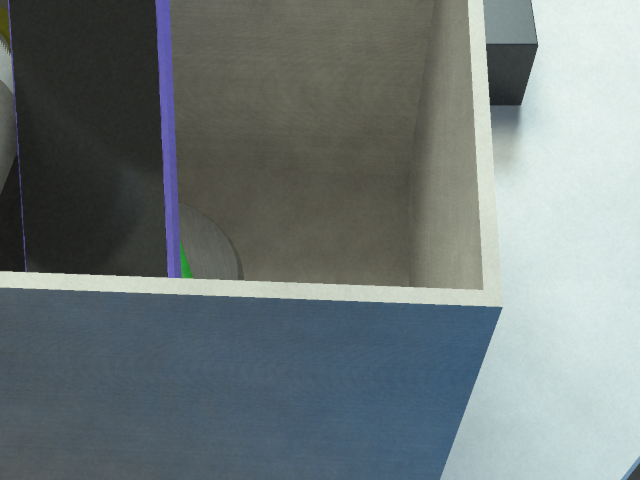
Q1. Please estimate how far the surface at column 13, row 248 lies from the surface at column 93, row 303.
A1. 0.188 meters.

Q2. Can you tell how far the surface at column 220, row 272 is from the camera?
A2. 0.468 meters.

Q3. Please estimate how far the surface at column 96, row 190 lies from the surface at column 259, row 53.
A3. 0.129 meters.

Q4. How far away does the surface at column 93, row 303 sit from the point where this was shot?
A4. 0.272 meters.

